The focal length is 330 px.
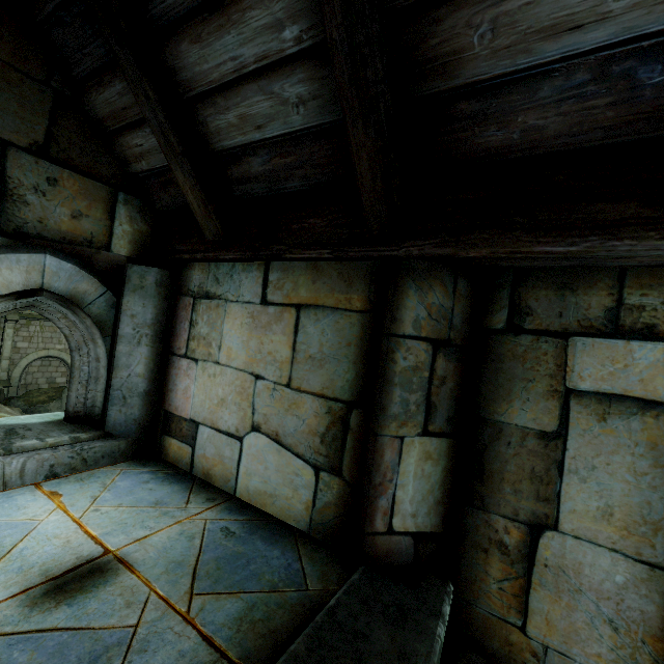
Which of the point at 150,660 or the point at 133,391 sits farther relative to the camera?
the point at 133,391

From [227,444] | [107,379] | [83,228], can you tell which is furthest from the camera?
[107,379]

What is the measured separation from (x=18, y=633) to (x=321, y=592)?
1010 millimetres

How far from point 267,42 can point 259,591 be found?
2295mm

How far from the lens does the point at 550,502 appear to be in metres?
1.45

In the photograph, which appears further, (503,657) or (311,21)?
(503,657)

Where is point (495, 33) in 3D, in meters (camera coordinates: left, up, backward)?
(-0.54, 0.99, -1.10)

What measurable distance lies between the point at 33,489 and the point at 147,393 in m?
0.78

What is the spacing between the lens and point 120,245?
2482mm

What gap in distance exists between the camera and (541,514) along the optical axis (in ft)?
4.80

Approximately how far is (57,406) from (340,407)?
27.8 meters

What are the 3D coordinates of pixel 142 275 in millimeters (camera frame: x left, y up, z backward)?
(1368, 408, -2398)

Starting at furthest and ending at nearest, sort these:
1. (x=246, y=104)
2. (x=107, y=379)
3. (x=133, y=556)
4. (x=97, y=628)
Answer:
(x=107, y=379)
(x=246, y=104)
(x=133, y=556)
(x=97, y=628)

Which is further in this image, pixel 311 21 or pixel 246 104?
pixel 246 104

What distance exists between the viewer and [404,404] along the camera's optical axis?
1.57 meters

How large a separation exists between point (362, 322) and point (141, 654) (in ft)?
4.79

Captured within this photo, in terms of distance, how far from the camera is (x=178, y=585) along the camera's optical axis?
4.33 ft

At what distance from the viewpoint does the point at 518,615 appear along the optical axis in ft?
4.85

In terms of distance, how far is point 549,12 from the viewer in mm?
1018

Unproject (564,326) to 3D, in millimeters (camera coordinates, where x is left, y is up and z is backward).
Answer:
(-1034, 25, -1474)

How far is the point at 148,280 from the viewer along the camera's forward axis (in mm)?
2408

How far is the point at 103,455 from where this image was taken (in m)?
2.22

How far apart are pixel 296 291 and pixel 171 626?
5.01 ft
